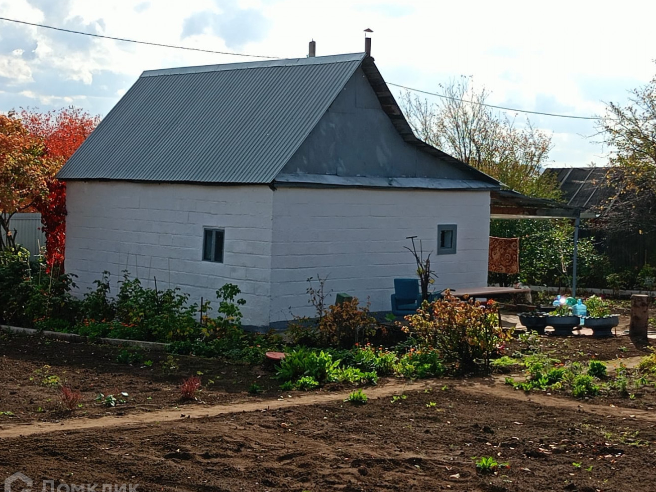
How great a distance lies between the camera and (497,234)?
26.4m

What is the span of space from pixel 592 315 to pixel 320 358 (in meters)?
7.34

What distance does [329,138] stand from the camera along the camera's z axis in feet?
57.0

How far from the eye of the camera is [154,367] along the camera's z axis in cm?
1289

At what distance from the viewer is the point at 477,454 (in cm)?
819

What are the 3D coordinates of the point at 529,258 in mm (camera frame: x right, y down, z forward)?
(5934, 370, 26124)

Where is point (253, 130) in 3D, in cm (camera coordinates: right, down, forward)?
(-149, -231, 1787)

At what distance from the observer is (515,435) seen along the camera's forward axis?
890 cm

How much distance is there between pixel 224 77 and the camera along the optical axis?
66.5 feet

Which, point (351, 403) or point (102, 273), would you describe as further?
point (102, 273)

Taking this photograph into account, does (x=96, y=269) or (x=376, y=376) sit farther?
(x=96, y=269)

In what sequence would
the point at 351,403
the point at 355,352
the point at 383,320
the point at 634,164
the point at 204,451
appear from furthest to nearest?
the point at 634,164
the point at 383,320
the point at 355,352
the point at 351,403
the point at 204,451

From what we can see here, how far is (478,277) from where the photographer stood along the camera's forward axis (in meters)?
20.7

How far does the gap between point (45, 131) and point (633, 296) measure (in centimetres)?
3378

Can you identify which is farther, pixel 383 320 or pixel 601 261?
pixel 601 261

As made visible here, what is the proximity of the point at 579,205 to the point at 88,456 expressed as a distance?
3076 centimetres

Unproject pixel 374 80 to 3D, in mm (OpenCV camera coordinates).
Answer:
(949, -3383, 18119)

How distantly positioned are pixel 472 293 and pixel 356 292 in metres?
2.42

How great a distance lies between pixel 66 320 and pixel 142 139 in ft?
15.7

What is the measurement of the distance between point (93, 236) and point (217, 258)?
4309 mm

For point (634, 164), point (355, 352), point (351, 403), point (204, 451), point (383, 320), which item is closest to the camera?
point (204, 451)

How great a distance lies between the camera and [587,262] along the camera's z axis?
1021 inches

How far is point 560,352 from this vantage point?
1454 centimetres
